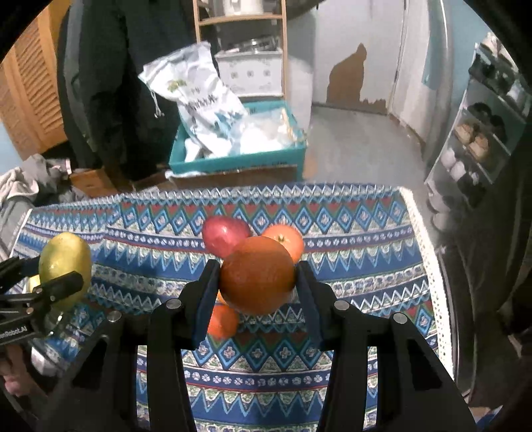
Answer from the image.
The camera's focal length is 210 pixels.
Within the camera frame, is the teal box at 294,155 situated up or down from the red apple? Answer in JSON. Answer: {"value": "up"}
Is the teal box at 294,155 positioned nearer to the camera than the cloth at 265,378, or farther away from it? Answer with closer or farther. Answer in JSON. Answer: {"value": "farther"}
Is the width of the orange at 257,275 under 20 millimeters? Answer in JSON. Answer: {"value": false}
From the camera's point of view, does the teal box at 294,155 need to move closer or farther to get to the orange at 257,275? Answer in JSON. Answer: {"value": "closer"}
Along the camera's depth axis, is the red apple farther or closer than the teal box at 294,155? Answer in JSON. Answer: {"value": "closer"}
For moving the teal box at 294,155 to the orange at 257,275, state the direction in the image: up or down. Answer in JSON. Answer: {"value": "down"}
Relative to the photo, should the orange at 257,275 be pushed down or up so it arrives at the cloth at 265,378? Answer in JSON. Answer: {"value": "down"}
